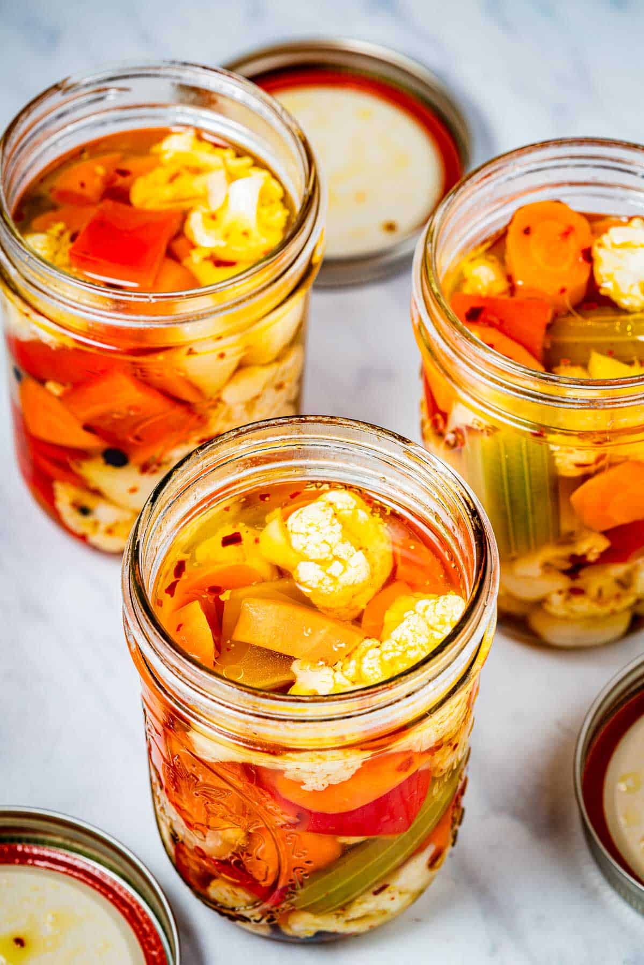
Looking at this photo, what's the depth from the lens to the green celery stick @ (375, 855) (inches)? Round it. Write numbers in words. Twenty-one inches.
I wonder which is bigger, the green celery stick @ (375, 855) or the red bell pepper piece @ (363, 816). The green celery stick.
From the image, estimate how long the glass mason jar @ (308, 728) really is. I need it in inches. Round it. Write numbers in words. Five inches.
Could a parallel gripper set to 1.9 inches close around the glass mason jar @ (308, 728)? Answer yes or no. No.
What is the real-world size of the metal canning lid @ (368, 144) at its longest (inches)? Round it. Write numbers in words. Three inches.
